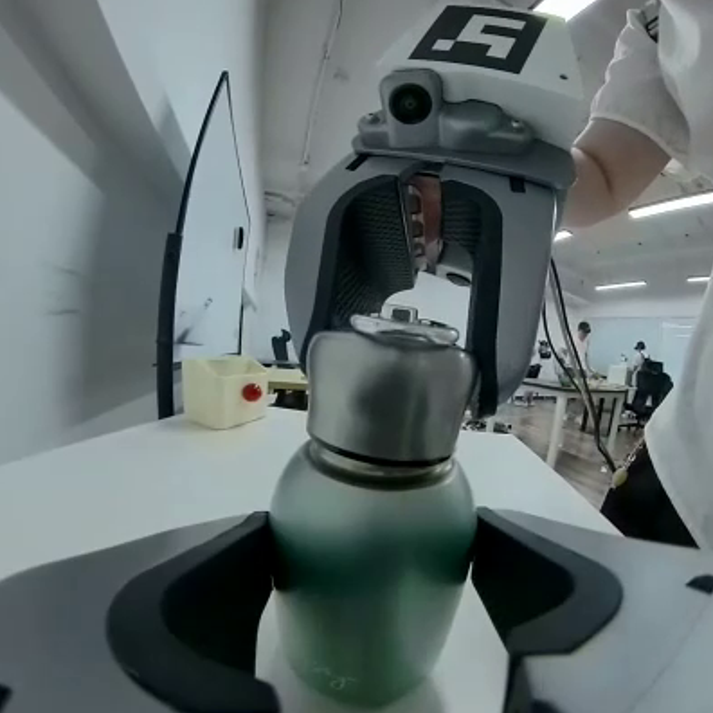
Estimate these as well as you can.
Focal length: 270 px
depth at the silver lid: 7 centimetres
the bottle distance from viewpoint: 7 centimetres
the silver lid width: 5 centimetres
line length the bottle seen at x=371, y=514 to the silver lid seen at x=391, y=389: 4 centimetres
